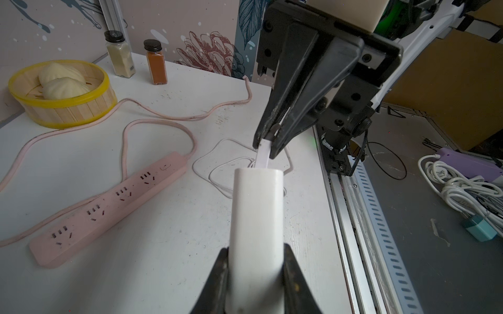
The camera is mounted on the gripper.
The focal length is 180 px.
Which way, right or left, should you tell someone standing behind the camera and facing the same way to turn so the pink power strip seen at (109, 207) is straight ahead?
Left
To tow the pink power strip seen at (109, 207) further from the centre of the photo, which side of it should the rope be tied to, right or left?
Left
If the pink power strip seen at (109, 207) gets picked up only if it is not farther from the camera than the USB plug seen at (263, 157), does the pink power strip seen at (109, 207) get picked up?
No
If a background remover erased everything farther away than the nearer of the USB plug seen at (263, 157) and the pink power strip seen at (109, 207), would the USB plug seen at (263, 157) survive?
Yes
